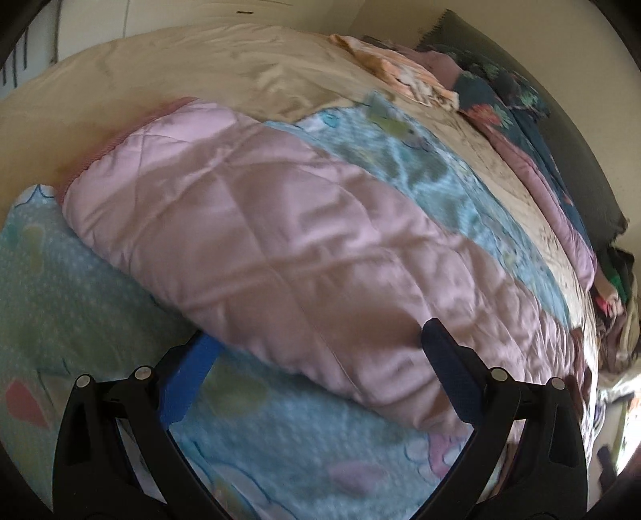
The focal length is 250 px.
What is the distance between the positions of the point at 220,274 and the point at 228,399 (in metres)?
0.056

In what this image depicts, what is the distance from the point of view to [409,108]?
17.75 inches

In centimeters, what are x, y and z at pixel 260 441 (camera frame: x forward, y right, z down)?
(8.1, -2.6, 8.0)

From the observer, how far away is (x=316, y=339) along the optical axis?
99mm

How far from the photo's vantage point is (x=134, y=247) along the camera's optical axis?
9.0 centimetres

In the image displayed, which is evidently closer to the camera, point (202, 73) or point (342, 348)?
point (342, 348)

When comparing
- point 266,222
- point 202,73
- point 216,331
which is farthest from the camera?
point 202,73

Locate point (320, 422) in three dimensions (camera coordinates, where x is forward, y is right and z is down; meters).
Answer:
(0.096, 0.000, 0.079)

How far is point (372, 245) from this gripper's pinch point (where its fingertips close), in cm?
5.1

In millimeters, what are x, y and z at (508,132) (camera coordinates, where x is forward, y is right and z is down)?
(714, 794, -515)

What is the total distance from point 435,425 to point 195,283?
0.141 m

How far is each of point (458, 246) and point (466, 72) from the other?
123.5 cm

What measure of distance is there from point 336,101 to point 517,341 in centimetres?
33.6

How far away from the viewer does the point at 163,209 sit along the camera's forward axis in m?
0.102

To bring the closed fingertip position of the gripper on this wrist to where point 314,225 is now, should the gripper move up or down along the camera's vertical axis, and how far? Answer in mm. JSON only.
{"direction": "up", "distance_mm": 50}

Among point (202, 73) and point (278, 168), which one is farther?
point (202, 73)

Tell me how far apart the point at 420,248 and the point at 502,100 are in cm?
126.9

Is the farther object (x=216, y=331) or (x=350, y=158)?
(x=350, y=158)

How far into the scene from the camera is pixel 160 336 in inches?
3.73

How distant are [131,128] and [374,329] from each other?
9.30 inches

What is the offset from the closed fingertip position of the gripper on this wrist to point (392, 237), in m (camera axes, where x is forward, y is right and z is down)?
(0.019, 0.045, -0.046)

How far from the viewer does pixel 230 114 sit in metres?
0.158

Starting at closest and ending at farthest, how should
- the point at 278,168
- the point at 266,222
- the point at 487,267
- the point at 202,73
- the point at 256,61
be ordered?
1. the point at 266,222
2. the point at 278,168
3. the point at 487,267
4. the point at 202,73
5. the point at 256,61

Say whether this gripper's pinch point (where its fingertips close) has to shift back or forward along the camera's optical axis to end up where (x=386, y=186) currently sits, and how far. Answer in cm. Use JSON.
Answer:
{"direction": "forward", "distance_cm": 4.5}

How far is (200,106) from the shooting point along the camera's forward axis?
14.4cm

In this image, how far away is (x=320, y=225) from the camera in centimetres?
12.7

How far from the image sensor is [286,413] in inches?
3.70
